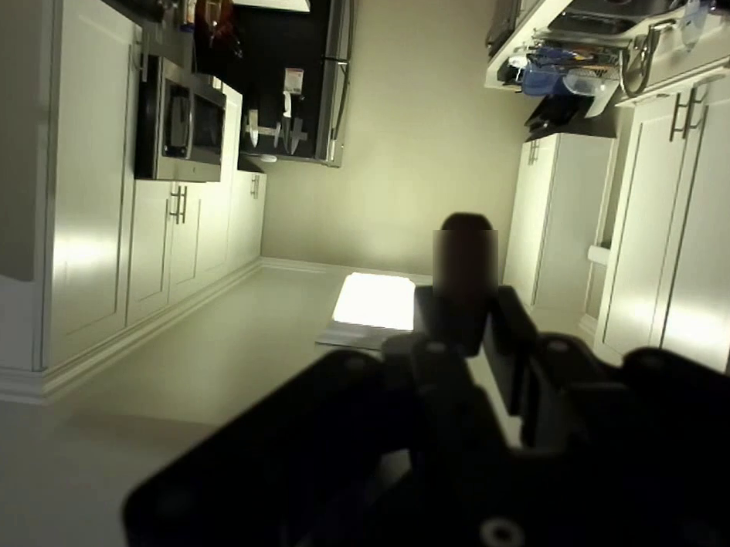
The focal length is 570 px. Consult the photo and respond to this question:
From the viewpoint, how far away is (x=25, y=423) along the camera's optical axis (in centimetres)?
133.9

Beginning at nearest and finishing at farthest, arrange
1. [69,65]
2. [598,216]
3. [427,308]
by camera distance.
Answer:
[427,308] → [69,65] → [598,216]

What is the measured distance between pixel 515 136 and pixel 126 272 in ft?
8.821

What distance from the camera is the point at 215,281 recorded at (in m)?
2.836

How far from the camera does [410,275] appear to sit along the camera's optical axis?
148.96 inches

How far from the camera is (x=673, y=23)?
8.328ft

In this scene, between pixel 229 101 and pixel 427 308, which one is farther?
pixel 229 101

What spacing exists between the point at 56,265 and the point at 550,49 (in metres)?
2.577

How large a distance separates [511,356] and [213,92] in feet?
8.098

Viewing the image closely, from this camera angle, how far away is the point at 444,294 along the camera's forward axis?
6.15 inches

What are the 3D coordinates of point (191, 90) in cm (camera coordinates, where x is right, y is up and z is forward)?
(-64.4, 68.3, 211.8)

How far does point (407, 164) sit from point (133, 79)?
2.177 m

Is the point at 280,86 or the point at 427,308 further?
the point at 280,86

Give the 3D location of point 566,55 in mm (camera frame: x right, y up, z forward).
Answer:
(1044, 1128, 2935)

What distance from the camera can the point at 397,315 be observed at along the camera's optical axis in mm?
2533

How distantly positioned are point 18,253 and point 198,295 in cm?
119.0

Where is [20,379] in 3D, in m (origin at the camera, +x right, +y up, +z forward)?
(-0.874, -0.271, 1.442)

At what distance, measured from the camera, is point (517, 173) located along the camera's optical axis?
12.185ft

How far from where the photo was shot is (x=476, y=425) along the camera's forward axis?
94 millimetres

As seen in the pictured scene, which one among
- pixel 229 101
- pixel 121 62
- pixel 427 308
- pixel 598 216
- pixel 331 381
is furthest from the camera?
pixel 598 216

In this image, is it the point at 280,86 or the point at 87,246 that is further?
the point at 280,86

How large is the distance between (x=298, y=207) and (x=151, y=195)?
1.772 m

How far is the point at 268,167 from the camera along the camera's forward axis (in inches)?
144.29
